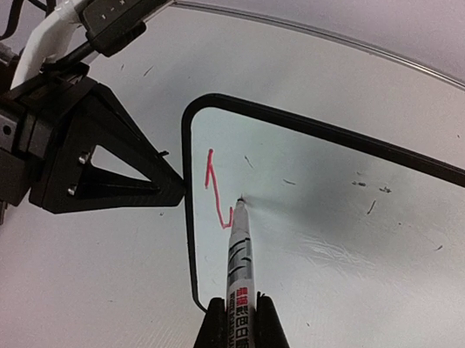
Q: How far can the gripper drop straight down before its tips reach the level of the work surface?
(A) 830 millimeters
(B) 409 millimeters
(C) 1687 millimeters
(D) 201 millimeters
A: D
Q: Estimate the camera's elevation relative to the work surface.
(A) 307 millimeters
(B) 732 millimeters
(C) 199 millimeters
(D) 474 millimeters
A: A
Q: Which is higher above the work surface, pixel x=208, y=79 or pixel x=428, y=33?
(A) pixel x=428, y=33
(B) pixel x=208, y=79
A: A
